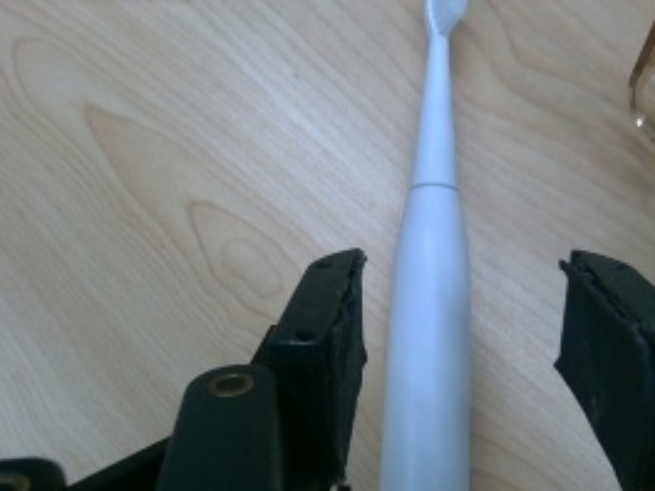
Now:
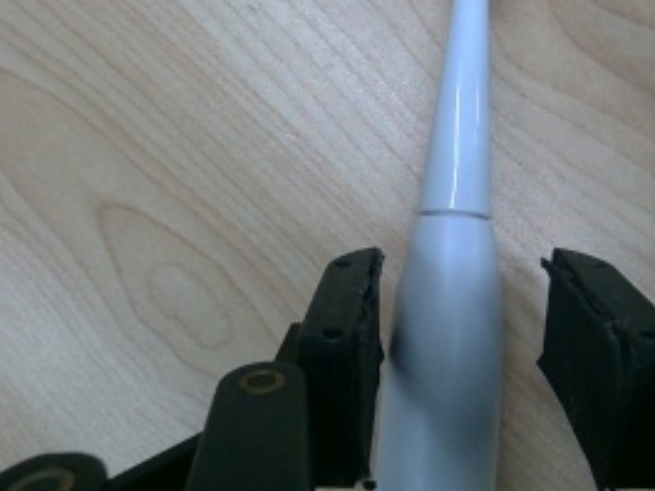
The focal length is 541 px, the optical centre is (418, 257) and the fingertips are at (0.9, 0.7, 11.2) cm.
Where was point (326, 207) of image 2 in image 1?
[347, 198]
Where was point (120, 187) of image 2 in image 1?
[204, 191]
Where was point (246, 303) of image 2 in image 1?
[292, 265]
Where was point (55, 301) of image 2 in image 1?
[156, 269]
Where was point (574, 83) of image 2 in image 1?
[510, 112]
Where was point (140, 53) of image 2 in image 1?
[220, 105]
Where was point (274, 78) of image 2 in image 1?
[310, 117]
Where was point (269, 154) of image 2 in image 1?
[307, 165]
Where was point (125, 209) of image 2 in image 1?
[207, 205]
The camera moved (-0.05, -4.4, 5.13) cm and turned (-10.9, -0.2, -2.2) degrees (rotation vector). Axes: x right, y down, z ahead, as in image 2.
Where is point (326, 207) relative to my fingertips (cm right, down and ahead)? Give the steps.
In image 1: (347, 198)
Lens distortion: small
With the camera's turn undone = (347, 198) rotated by (10.9, 0.2, 2.2) degrees = (351, 88)
Shift in y = 88 - 207 = -119 px
Pixels from centre = 88 - 257 = -169 px
Depth = (focal length * move down - pixels from centre * move ahead) / shift = (541 * (-4.4) - (-169) * 5.13) / (-119) = (-2380.4 - (-866.97)) / (-119) = -1513.43 / (-119) = 12.7 cm
Right of the camera = (x - centre x) * depth / focal length = (326 - 418) * 12.7 / 541 = -2.2 cm
Down from the camera = (y - centre y) * depth / focal length = (207 - 257) * 12.7 / 541 = -1.2 cm
Offset = (right, down, depth) - fingertips = (-2.2, -1.2, 12.7) - (0.9, 0.7, 11.2) = (-3.1, -1.9, 1.5) cm
Between the fingers? no
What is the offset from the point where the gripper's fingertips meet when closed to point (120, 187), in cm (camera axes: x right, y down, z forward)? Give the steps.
In image 1: (204, 191)
Lens distortion: small
With the camera's turn undone = (204, 191) rotated by (10.9, 0.2, 2.2) degrees = (202, 74)
Shift in y = 74 - 187 = -113 px
Pixels from centre = 74 - 257 = -183 px
Depth = (focal length * move down - pixels from centre * move ahead) / shift = (541 * (-4.4) - (-183) * 5.13) / (-113) = (-2380.4 - (-938.79)) / (-113) = -1441.61 / (-113) = 12.8 cm
Right of the camera = (x - centre x) * depth / focal length = (120 - 418) * 12.8 / 541 = -7.1 cm
Down from the camera = (y - centre y) * depth / focal length = (187 - 257) * 12.8 / 541 = -1.7 cm
Offset = (right, down, depth) - fingertips = (-7.1, -1.7, 12.8) - (0.9, 0.7, 11.2) = (-8.0, -2.4, 1.6) cm
Between the fingers? no
